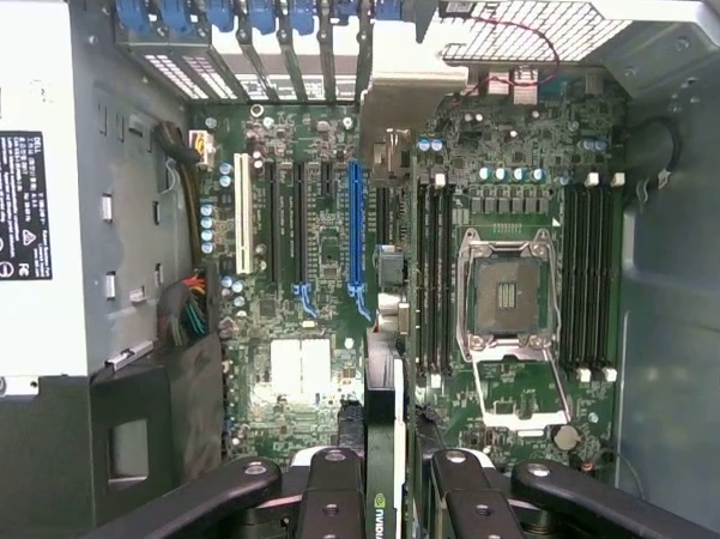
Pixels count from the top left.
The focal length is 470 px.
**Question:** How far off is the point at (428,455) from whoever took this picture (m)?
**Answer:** 0.113

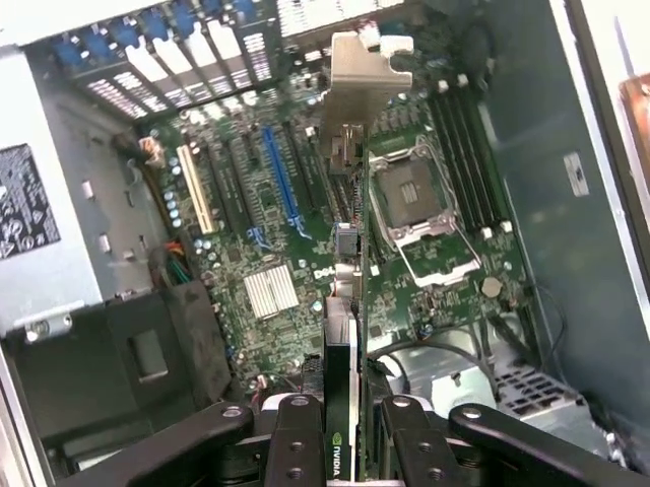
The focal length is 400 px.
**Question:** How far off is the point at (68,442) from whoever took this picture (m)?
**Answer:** 0.252

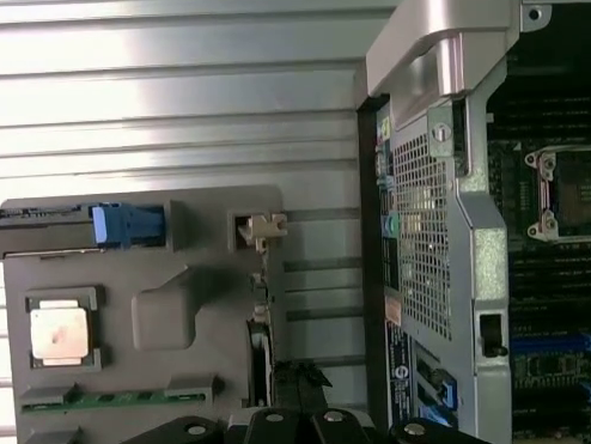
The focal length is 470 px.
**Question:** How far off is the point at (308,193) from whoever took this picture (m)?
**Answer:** 0.379

